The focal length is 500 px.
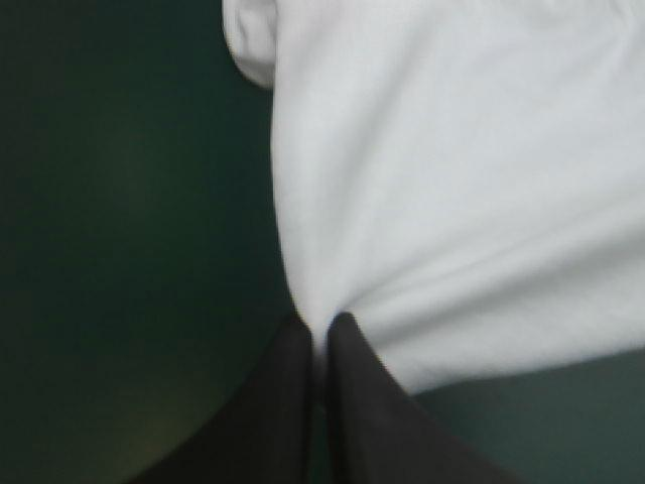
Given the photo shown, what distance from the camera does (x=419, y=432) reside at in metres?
0.070

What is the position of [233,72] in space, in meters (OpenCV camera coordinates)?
(-0.050, -0.086, 0.297)

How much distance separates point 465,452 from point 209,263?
21.4cm

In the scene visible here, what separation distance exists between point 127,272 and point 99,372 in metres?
0.052

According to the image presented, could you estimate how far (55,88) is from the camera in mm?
313

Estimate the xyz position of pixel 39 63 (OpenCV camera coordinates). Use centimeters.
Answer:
(-17.6, -9.8, 31.9)

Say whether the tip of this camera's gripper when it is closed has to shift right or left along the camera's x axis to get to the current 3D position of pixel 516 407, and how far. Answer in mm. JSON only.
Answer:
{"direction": "right", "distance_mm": 86}

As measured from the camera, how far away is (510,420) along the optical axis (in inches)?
8.75

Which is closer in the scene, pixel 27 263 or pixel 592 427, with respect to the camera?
pixel 592 427

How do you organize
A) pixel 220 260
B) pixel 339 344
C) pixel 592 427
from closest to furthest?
pixel 339 344
pixel 592 427
pixel 220 260

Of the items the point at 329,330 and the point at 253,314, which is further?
the point at 253,314

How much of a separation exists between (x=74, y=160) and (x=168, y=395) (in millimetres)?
147

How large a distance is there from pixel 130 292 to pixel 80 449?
0.256 ft

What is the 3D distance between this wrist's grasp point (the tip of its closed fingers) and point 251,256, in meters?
0.147

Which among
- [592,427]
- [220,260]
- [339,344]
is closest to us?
[339,344]

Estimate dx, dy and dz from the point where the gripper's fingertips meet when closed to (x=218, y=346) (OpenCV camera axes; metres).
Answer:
(-0.052, 0.034, 0.132)

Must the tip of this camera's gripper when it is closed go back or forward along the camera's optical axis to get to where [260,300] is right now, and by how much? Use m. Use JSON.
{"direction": "forward", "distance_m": 0.135}

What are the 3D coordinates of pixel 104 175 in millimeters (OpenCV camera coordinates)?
(-123, -24, 288)

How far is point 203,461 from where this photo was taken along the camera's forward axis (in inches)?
2.46

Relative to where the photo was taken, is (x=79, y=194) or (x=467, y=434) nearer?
(x=467, y=434)

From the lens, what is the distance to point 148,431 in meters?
0.245

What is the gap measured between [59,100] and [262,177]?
14.2 cm

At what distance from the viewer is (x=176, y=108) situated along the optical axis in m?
0.296

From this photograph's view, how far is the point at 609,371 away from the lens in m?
0.223

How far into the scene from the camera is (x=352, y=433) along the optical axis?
70 mm

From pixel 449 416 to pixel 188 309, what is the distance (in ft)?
0.450

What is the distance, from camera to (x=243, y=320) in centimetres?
25.4
